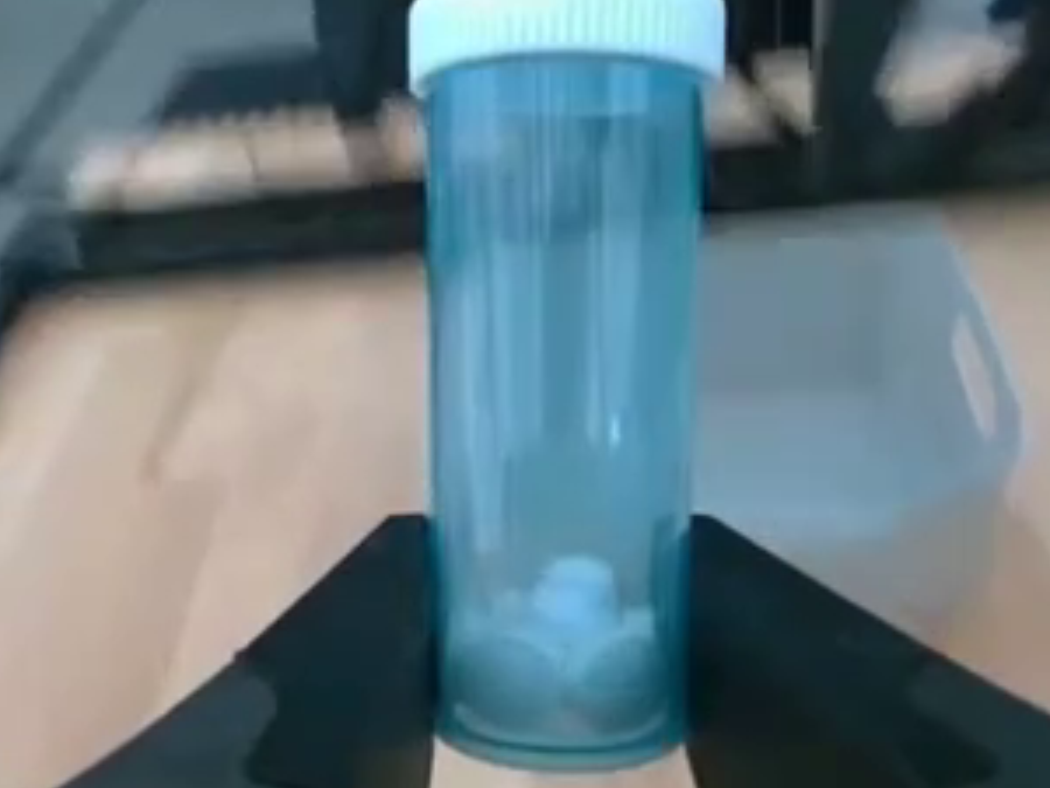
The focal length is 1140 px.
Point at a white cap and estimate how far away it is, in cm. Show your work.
Pixel: (565, 8)
Opposite edges: (412, 32), (722, 13)
Size in pixels = sqrt((722 - 412)**2 + (32 - 13)**2) = 311 px
Physical size ~ 2.5 cm
Distance = focal length * physical size / size in pixels = 1140 * 2.5 / 311 = 9.2 cm
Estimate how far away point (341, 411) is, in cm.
53.7
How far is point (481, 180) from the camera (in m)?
0.093
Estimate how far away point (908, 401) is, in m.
0.458
